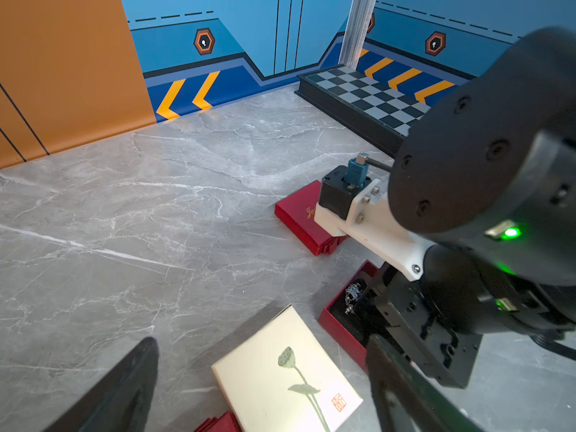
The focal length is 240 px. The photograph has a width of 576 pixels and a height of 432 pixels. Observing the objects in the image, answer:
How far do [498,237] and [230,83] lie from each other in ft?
1.99

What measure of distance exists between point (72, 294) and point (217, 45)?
496mm

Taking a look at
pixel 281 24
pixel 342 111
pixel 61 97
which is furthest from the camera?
pixel 281 24

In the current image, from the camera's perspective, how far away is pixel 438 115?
0.368 feet

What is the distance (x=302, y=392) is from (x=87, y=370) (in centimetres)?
19.7

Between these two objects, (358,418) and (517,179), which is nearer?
(517,179)

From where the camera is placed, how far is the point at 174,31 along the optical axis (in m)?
0.43

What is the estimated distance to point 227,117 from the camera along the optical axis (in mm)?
508

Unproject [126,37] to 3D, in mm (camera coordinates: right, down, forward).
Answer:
(-278, -287, 384)

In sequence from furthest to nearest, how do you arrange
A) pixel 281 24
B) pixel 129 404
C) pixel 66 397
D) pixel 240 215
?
pixel 281 24, pixel 240 215, pixel 66 397, pixel 129 404

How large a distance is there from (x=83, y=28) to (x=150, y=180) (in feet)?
0.80

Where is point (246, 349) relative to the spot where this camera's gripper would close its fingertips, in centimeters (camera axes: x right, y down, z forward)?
(-2.7, 5.9, 11.3)

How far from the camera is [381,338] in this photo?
9.7cm

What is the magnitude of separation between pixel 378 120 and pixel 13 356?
59.1cm

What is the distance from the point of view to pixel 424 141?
0.11m

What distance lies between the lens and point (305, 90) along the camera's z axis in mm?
582

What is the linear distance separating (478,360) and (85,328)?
1.318 feet

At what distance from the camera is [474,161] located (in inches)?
3.51

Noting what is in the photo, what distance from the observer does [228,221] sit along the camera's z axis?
0.34 metres

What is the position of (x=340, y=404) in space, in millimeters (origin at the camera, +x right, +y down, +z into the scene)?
(39, 136, 195)

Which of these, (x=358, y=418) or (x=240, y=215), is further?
(x=240, y=215)

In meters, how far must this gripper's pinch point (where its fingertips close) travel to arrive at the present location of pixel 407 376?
0.05

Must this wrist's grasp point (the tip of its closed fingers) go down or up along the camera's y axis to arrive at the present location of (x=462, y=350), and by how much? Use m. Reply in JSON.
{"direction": "down", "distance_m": 0.033}

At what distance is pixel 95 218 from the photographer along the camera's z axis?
0.31 metres

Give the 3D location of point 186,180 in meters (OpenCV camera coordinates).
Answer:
(-0.165, -0.053, 0.375)

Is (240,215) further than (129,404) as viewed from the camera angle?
Yes

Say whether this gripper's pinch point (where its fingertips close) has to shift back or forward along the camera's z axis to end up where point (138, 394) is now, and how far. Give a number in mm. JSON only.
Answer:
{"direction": "back", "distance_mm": 20}
